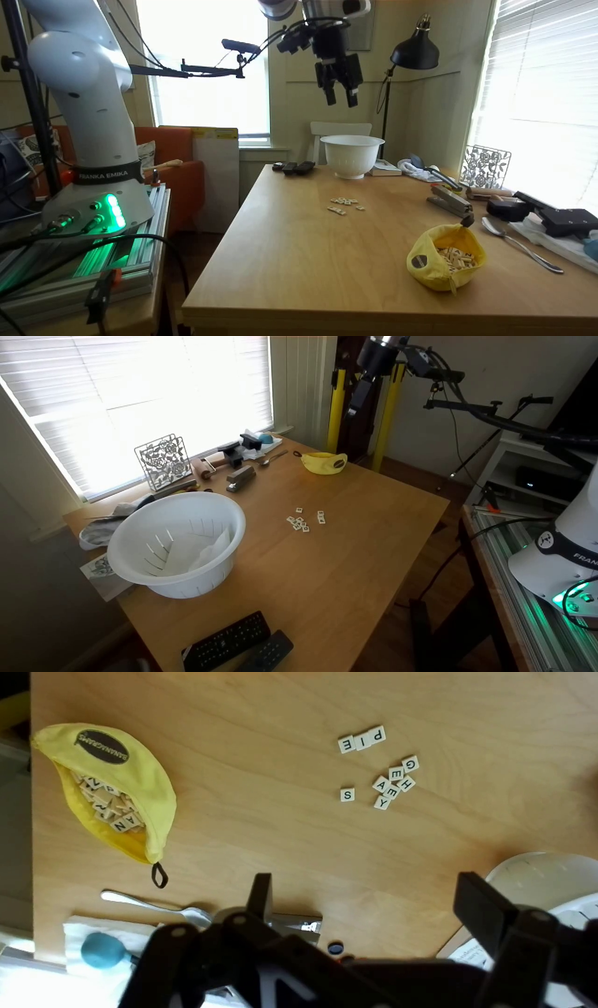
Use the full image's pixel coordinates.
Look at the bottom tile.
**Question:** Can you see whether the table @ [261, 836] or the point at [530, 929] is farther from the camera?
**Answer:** The more distant is the table @ [261, 836].

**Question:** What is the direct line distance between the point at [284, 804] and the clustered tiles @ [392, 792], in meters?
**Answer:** They're about 0.148 meters apart.

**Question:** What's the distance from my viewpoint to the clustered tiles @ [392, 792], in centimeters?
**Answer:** The clustered tiles @ [392, 792] sits about 47.0 centimeters away.

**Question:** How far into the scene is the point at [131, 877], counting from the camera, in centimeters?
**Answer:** Roughly 54.9 centimeters.

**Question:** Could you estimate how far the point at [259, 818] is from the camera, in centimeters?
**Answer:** Approximately 49.2 centimeters.

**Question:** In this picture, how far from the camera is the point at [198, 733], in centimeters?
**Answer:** 41.6 centimeters from the camera.

